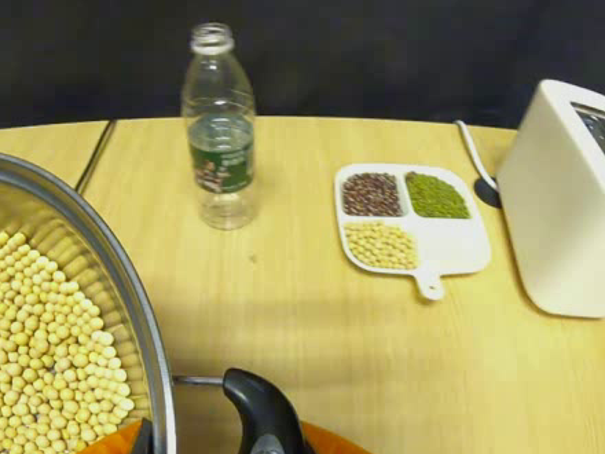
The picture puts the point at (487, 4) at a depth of 50.1 cm.
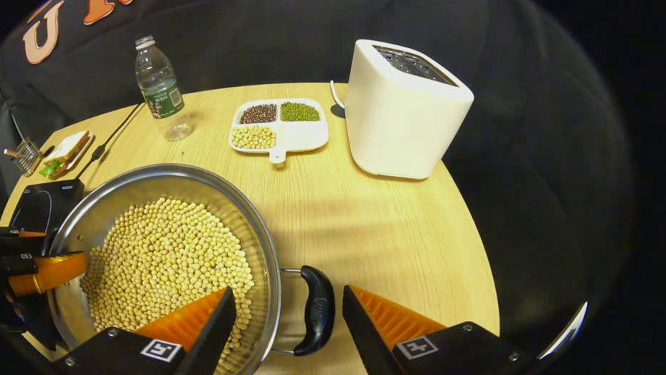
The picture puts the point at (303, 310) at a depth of 18.0 cm.
